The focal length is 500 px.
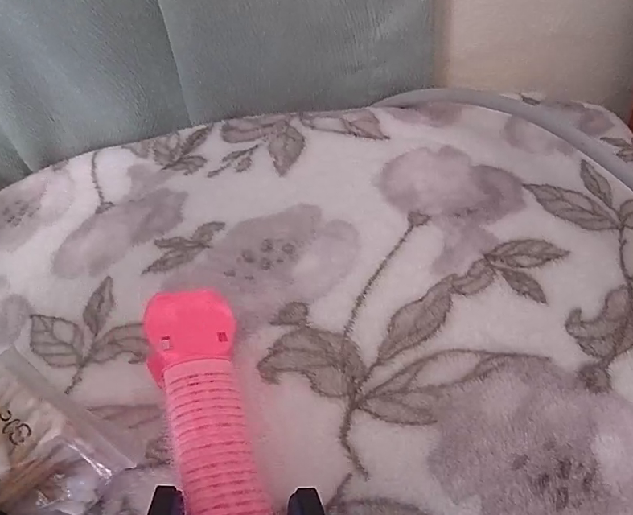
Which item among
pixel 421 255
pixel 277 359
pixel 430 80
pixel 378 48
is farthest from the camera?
pixel 430 80

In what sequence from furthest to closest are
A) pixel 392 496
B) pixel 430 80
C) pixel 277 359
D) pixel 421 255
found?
pixel 430 80 > pixel 421 255 > pixel 277 359 > pixel 392 496

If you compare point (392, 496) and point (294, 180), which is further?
point (294, 180)

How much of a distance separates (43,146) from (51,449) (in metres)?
0.19

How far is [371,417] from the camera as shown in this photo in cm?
14.2

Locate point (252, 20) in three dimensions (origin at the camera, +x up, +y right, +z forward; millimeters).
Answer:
(109, -24, 206)

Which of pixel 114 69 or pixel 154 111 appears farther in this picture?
pixel 154 111

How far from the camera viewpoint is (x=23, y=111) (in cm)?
22.4

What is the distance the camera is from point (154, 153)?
9.54 inches

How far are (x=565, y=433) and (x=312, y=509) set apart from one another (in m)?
0.08

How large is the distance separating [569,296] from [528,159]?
0.07m

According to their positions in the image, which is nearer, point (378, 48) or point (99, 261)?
point (99, 261)

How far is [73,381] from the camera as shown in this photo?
165 mm

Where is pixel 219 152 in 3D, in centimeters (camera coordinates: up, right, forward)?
(5.3, -4.6, 23.9)

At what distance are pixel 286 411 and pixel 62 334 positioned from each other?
0.10 metres

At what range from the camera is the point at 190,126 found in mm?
255

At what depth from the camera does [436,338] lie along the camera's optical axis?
0.515ft

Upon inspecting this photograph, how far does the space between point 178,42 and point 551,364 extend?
203 millimetres

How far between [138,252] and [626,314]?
19.6 cm

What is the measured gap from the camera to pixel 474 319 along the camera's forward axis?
160 mm

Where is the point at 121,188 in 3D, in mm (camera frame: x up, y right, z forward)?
(38, -96, 236)

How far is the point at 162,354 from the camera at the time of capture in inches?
5.48

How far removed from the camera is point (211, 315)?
0.14 m
